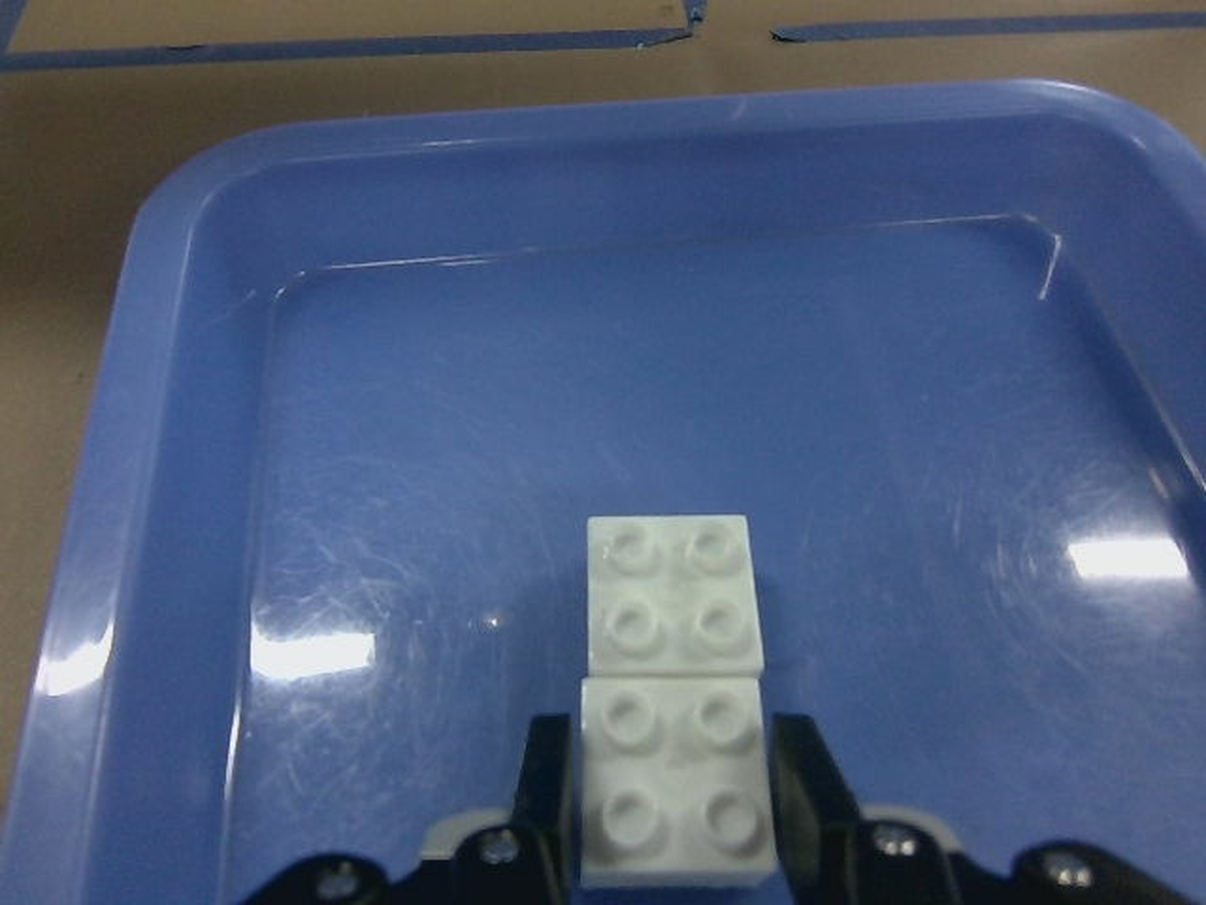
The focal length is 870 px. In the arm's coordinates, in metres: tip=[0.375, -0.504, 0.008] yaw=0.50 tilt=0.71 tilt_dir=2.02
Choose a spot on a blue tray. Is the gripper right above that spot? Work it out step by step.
Blue tray: pixel (379, 378)
Spot straight below the gripper: (673, 774)
Gap right in the picture ≈ -0.068 m
Gap up in the picture ≈ 0.097 m
Picture right, in the arm's axes = (cos(yaw), sin(yaw)) = (cos(0.50), sin(0.50)) = (0.878, 0.479)
Picture up, in the arm's axes = (-sin(yaw), cos(yaw)) = (-0.479, 0.878)
Move = gap right · picture right + gap up · picture up = -0.068 · (0.878, 0.479) + 0.097 · (-0.479, 0.878) = (-0.106, 0.053) m
Target = tip + move = (0.375, -0.504) + (-0.106, 0.053) = (0.269, -0.451) m
Distance to move = √((-0.106)² + 0.053²) = 0.119 m
Lined up (within 0.02 m)? 0.119 ≥ 0.02, so no
